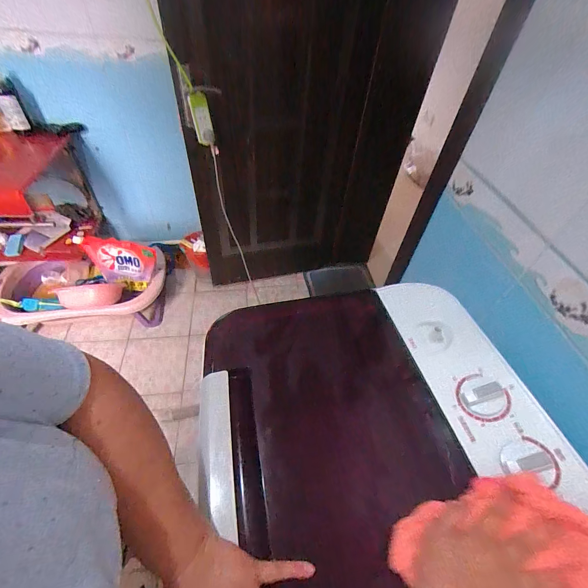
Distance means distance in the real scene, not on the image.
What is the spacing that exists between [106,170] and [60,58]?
1.715ft

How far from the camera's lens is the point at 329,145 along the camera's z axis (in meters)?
1.203

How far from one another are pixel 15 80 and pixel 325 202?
144.4cm

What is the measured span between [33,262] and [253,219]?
45.82 inches

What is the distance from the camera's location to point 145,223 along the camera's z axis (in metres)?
1.906

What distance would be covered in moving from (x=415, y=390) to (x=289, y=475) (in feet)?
0.739

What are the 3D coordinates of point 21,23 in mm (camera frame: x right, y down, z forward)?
(-1094, -1086, 1207)

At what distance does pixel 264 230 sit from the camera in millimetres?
1815

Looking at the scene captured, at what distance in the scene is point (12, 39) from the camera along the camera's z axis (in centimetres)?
121.8

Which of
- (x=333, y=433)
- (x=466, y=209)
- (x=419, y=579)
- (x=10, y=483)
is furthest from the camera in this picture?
(x=466, y=209)

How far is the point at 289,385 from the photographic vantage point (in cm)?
49.6

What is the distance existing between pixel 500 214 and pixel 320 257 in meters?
1.282

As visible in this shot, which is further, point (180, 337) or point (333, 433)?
point (180, 337)

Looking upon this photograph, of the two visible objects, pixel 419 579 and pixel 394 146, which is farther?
pixel 394 146

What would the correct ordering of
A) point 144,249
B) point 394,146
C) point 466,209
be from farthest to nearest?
point 144,249, point 394,146, point 466,209

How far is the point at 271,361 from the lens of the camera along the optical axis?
51.0cm

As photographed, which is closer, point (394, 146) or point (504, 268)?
point (504, 268)

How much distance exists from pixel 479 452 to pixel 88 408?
46.3cm

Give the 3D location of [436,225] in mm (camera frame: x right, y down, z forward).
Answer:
(353, -171, 745)

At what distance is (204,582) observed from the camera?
0.299 m

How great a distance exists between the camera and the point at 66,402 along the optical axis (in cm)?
26.0

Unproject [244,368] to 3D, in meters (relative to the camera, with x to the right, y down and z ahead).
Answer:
(-0.083, 0.123, 0.499)

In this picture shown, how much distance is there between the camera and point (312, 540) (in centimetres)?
37.5
